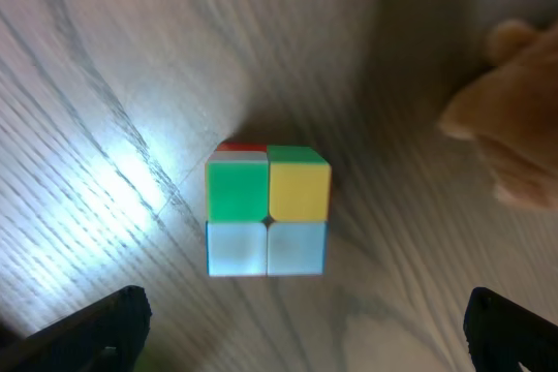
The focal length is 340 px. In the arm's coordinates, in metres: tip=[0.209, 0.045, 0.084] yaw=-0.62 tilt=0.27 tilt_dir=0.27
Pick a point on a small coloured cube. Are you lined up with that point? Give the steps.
Small coloured cube: at (269, 211)
Spot straight below the gripper: (280, 239)
Error right in the image ≈ -0.004 m
Error up in the image ≈ 0.013 m
Image right, in the arm's axes = (cos(yaw), sin(yaw)) = (cos(-0.62), sin(-0.62)) = (0.814, -0.581)
Image up, in the arm's axes = (-sin(yaw), cos(yaw)) = (0.581, 0.814)
Move = error right × image right + error up × image up = -0.004 × (0.814, -0.581) + 0.013 × (0.581, 0.814) = (0.004, 0.013) m
Target = tip + move = (0.209, 0.045) + (0.004, 0.013) = (0.213, 0.058) m
Length of the move = √(0.004² + 0.013²) = 0.014 m
Lined up (within 0.02 m)? 0.014 < 0.02, so yes
